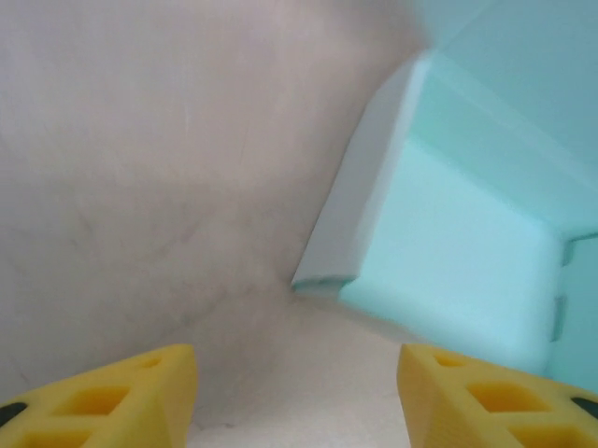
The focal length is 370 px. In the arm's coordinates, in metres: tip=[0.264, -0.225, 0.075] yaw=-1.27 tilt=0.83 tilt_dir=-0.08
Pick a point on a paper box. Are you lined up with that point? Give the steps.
Paper box: pixel (448, 252)
Spot straight below the gripper: (244, 355)
Gap right in the picture ~ 0.103 m
Gap up in the picture ~ 0.048 m
Picture right, in the arm's axes = (cos(yaw), sin(yaw)) = (cos(-1.27), sin(-1.27)) = (0.296, -0.955)
Picture up, in the arm's axes = (-sin(yaw), cos(yaw)) = (0.955, 0.296)
Move = gap right * picture right + gap up * picture up = 0.103 * (0.296, -0.955) + 0.048 * (0.955, 0.296) = (0.076, -0.084) m
Target = tip + move = (0.264, -0.225) + (0.076, -0.084) = (0.340, -0.309) m
Distance to move = sqrt(0.076**2 + (-0.084)**2) = 0.113 m
Lined up (within 0.02 m)? 0.113 >= 0.02, so no
